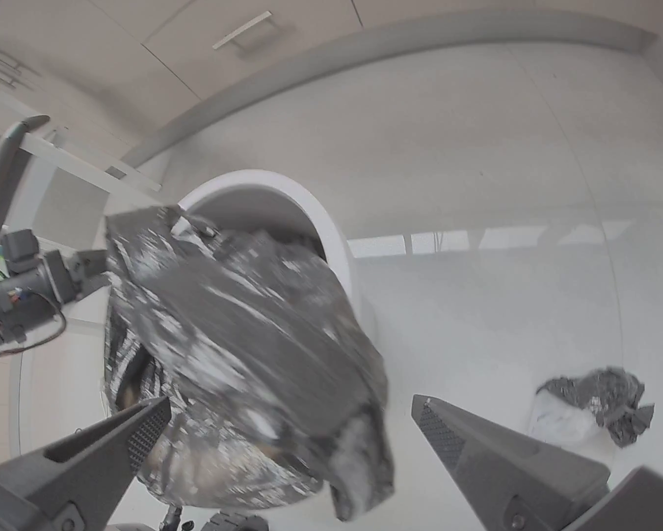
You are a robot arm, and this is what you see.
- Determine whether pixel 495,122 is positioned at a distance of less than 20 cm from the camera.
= No
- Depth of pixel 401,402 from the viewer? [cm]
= 32.3
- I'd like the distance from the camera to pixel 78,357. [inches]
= 25.7
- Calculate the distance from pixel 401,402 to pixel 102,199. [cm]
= 139.2
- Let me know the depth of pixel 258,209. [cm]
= 23.2
